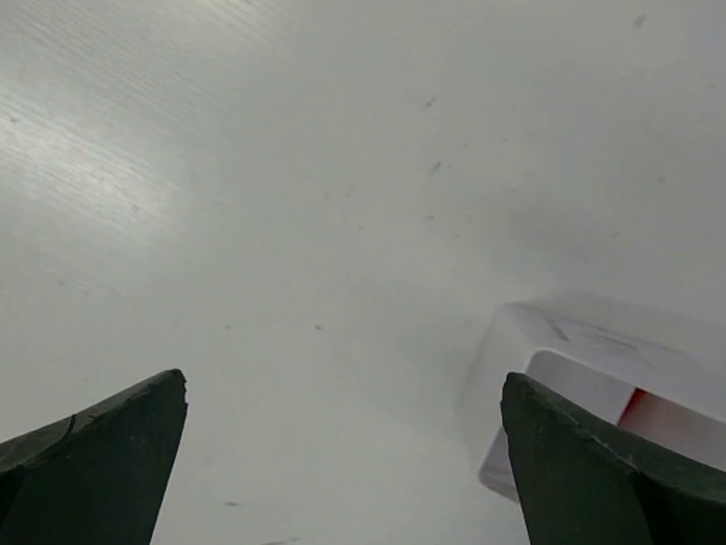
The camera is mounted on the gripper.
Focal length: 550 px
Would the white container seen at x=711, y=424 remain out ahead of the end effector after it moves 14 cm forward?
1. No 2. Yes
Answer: 1
